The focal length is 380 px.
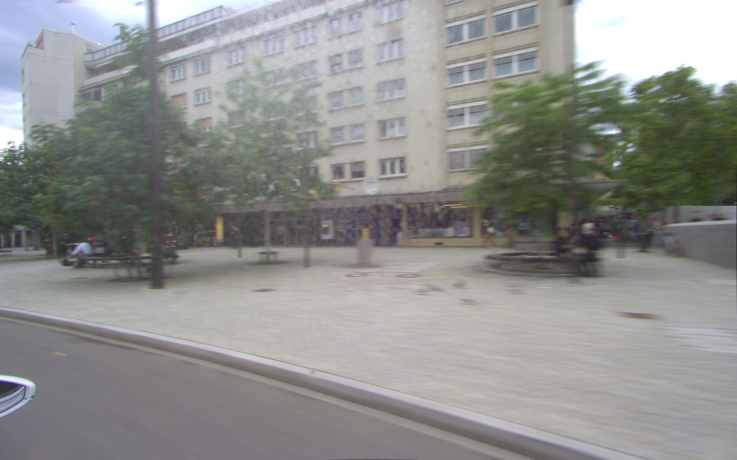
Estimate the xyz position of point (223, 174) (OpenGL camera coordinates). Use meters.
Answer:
(-5.04, 2.10, -13.09)

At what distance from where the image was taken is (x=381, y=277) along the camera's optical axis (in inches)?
473

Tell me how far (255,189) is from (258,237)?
667 inches

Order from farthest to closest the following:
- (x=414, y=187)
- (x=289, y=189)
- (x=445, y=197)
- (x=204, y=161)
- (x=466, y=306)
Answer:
(x=414, y=187), (x=445, y=197), (x=289, y=189), (x=204, y=161), (x=466, y=306)

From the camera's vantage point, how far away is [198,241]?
36873mm

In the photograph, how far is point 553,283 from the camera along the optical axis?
10141mm

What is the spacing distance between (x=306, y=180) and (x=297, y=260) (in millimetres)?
5277

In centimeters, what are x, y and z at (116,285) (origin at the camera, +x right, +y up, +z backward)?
(-743, -137, -1110)

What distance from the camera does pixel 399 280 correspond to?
36.5 feet

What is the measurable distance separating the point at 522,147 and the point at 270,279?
8.64 meters

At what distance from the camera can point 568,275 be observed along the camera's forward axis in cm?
1089

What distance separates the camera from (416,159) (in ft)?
89.1

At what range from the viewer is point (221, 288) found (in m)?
10.8

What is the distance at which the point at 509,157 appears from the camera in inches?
475

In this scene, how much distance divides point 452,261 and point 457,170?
11183 millimetres

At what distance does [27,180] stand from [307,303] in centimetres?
2746

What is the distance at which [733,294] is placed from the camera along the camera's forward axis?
8011 mm

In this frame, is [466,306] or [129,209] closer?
[466,306]

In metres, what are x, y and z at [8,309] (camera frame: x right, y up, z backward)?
(-7.34, -1.41, -7.68)

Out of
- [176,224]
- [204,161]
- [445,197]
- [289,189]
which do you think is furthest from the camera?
[445,197]

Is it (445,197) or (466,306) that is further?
(445,197)

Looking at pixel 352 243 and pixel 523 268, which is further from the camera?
pixel 352 243

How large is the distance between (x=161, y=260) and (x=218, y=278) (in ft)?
8.37
